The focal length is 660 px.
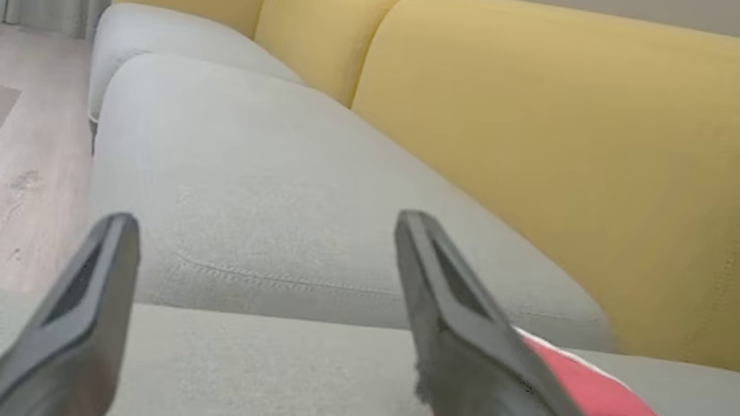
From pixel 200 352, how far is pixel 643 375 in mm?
381

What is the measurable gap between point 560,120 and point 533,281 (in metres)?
0.326

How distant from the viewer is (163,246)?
59.9 centimetres

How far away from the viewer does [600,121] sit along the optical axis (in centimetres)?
94.4

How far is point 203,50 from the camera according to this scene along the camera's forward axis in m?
1.712

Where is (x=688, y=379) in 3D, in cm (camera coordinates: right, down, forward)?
(26.6, 14.5, 60.7)

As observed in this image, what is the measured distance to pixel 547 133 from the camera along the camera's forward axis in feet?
3.376

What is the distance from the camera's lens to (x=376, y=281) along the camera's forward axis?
0.659 m

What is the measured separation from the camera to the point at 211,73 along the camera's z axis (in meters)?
1.331

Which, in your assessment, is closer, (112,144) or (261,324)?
(261,324)

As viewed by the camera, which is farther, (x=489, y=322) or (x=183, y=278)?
(x=183, y=278)

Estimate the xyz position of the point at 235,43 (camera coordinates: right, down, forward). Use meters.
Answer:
(-0.426, -0.526, 2.045)

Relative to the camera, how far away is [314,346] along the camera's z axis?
42.6 centimetres

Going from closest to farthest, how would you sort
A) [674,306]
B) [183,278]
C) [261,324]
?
1. [261,324]
2. [183,278]
3. [674,306]

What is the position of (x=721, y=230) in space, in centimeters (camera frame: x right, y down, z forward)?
(37.7, 2.3, 77.6)

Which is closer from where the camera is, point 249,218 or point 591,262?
point 249,218

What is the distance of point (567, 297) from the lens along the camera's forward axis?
797mm

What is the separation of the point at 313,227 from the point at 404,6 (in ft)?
3.492

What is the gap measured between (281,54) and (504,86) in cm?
128.6

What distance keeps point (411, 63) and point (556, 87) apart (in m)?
0.489

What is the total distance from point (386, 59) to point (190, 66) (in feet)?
1.582

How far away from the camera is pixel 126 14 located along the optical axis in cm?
213.0

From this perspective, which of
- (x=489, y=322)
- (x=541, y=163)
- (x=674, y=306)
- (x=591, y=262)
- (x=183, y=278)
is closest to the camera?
(x=489, y=322)
